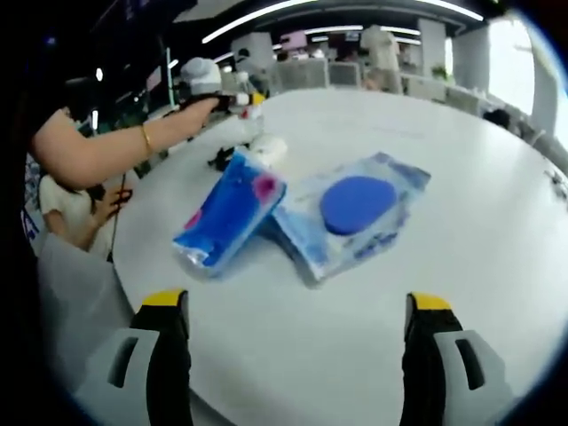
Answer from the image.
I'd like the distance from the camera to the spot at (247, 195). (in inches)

8.2 inches.

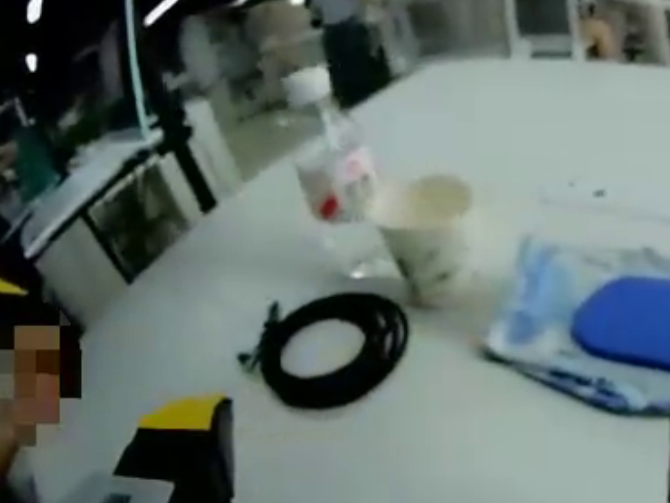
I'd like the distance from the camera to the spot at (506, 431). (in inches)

7.2 inches.

